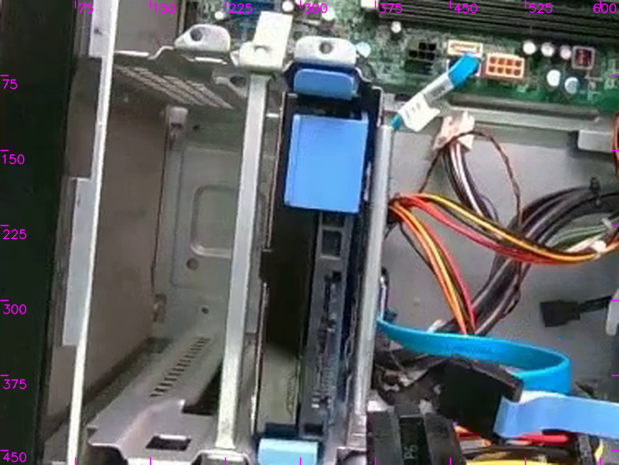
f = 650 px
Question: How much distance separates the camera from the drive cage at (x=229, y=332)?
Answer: About 19.2 cm.

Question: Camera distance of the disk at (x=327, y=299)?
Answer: About 19.2 cm.

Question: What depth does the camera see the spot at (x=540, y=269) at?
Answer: About 33.7 cm.

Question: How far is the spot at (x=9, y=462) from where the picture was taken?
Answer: About 17.7 cm.

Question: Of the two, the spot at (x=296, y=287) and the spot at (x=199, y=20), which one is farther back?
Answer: The spot at (x=199, y=20).

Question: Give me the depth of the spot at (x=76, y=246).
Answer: About 17.8 cm.

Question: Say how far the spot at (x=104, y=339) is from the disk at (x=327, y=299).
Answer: About 10.5 cm.

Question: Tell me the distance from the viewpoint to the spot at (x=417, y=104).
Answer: About 26.9 cm.

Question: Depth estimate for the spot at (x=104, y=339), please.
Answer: About 25.4 cm.

